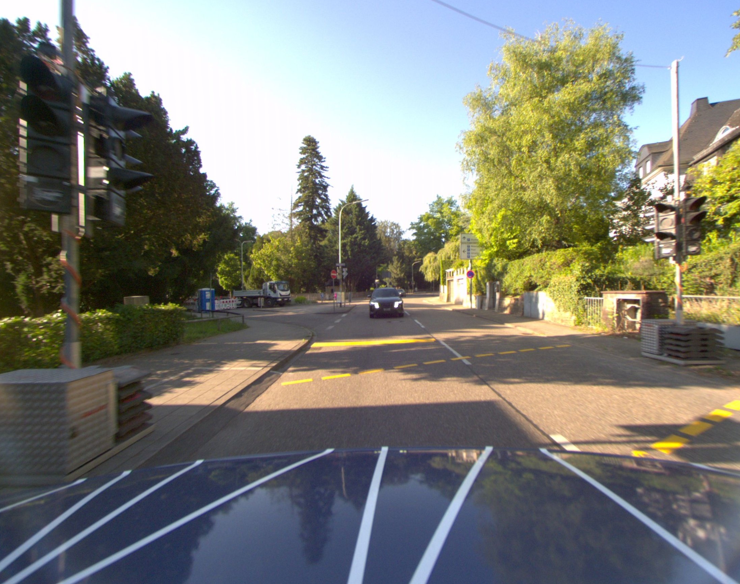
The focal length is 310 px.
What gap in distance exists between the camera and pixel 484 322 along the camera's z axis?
1464cm

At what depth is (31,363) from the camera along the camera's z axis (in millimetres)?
5244

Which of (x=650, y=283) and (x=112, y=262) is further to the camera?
(x=650, y=283)

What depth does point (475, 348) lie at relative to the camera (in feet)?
27.4

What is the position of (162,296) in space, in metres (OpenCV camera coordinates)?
(-9.31, 0.21, 14.45)

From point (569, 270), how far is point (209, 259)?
597 inches

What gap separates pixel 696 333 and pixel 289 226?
169ft

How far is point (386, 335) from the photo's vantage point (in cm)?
1090

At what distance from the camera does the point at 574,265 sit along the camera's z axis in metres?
12.1

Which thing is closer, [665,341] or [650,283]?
[665,341]

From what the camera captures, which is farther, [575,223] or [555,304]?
[575,223]

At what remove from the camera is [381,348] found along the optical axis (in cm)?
874

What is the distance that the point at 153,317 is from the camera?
780cm

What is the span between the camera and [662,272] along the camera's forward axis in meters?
11.3

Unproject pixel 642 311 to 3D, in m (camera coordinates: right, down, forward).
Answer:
(7.62, 0.54, 8.22)

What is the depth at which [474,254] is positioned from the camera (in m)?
22.3

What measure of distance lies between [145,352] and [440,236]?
53.1 m

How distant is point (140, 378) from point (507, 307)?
1635 centimetres

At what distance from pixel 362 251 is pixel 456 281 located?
23.3 metres

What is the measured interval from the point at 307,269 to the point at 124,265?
4577 centimetres

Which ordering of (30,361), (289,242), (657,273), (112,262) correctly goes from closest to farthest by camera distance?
(30,361)
(112,262)
(657,273)
(289,242)

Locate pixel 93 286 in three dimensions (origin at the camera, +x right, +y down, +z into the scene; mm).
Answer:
(-5842, -120, 6855)

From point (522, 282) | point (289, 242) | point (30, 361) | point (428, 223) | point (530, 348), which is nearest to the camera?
point (30, 361)
